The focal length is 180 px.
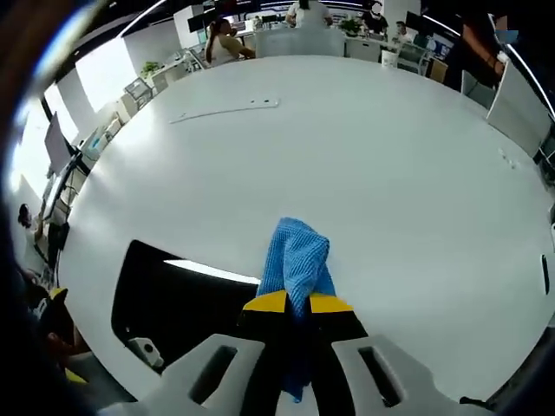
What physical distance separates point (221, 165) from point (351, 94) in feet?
1.11

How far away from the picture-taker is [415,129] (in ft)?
0.91

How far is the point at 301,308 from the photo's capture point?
91 millimetres

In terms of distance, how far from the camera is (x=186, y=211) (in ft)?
0.70

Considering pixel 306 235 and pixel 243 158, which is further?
pixel 243 158

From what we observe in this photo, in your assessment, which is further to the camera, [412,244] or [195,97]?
[195,97]

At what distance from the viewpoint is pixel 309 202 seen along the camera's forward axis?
0.679 ft

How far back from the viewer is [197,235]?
195mm

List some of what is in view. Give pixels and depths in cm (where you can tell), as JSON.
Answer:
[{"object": "thin white strip", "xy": [225, 109], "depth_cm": 34.3}, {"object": "mirror", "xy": [178, 299]}, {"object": "blue cloth", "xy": [297, 264], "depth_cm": 9.9}]

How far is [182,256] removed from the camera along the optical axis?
7.15 inches

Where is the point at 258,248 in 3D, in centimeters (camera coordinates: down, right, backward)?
(3.9, -2.9, -18.4)

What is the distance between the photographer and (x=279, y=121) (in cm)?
29.5

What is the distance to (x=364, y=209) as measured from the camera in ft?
0.65

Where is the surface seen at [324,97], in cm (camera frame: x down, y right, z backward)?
(-25.0, 8.3, -34.1)

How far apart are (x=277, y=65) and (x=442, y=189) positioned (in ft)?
2.17

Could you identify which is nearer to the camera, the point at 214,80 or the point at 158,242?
the point at 158,242

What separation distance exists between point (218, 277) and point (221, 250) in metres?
0.03

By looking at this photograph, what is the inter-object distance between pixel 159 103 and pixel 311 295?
0.81m
